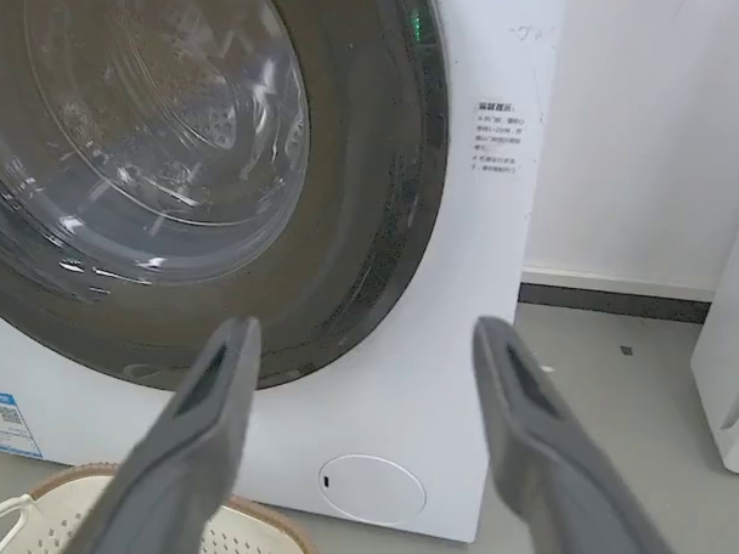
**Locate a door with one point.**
(x=383, y=171)

